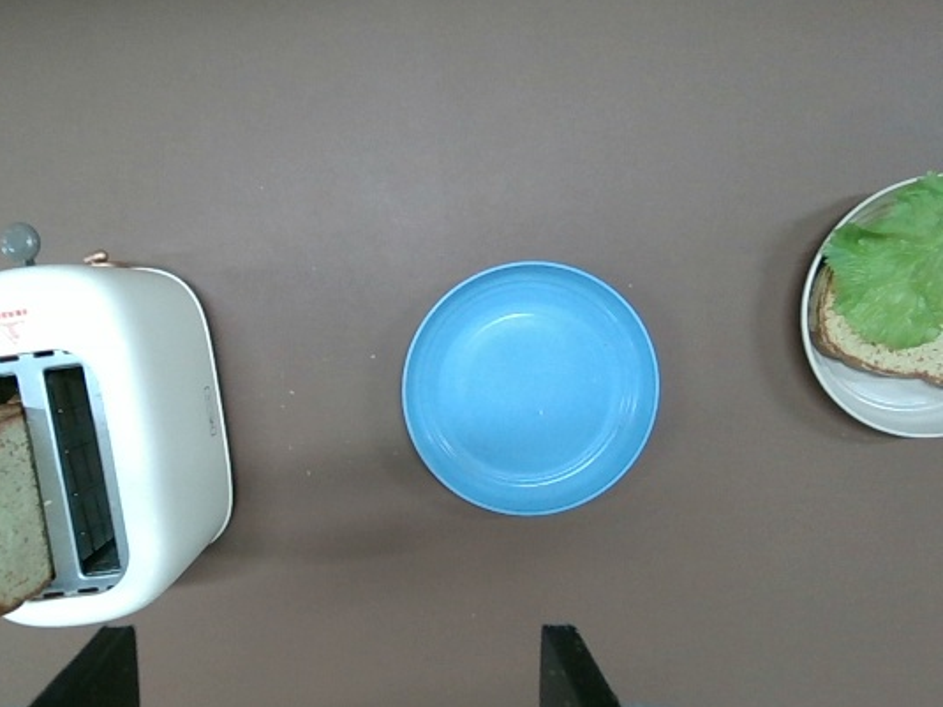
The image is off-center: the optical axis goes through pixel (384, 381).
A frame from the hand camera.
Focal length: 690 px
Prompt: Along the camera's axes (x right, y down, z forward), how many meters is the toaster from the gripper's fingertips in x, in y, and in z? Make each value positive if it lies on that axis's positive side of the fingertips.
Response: [-0.157, -0.085, 0.235]

